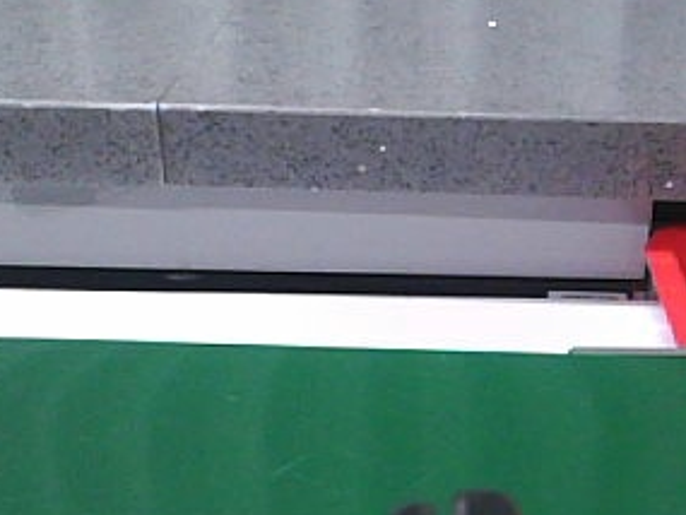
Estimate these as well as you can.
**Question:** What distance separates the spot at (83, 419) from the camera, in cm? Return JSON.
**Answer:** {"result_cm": 34.8}

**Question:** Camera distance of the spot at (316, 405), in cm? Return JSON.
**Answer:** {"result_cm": 34.9}

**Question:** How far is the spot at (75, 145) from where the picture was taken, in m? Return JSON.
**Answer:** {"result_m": 0.536}

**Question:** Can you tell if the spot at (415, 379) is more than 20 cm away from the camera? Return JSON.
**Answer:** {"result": true}

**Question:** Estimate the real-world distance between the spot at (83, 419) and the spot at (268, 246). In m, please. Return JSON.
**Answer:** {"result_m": 0.226}

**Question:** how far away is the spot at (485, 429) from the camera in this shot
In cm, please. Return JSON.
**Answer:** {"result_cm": 33.5}

